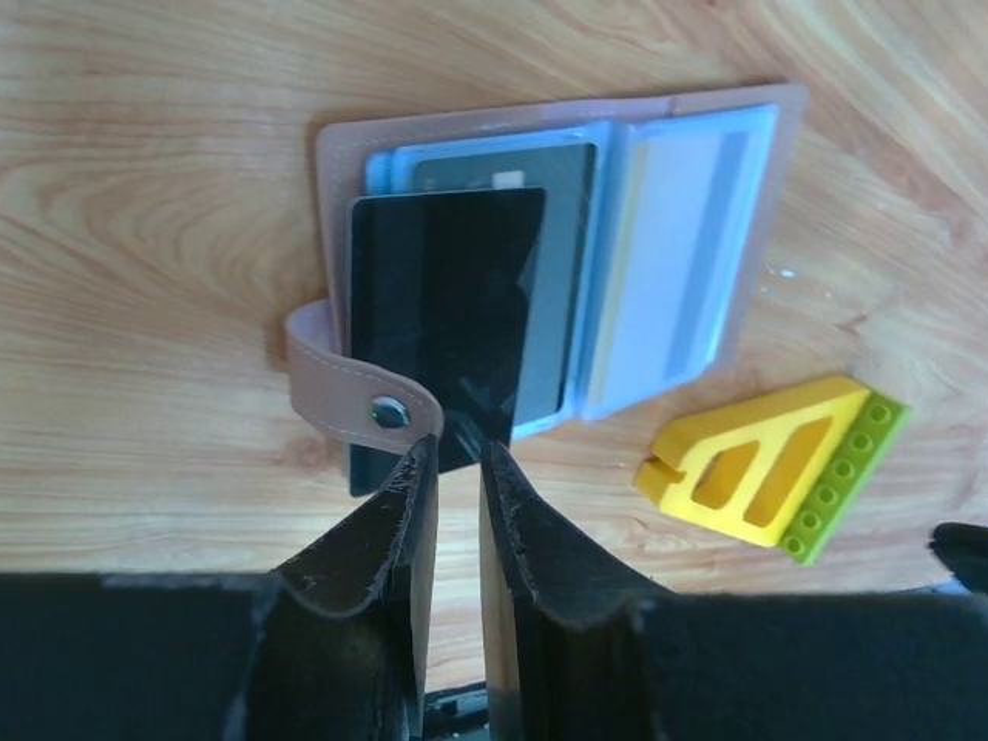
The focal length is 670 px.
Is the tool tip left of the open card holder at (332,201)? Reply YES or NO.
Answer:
NO
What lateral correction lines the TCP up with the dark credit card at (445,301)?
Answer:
4 mm to the left
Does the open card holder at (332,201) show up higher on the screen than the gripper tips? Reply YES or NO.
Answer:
YES
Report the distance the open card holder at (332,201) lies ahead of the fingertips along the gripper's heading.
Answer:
45 mm
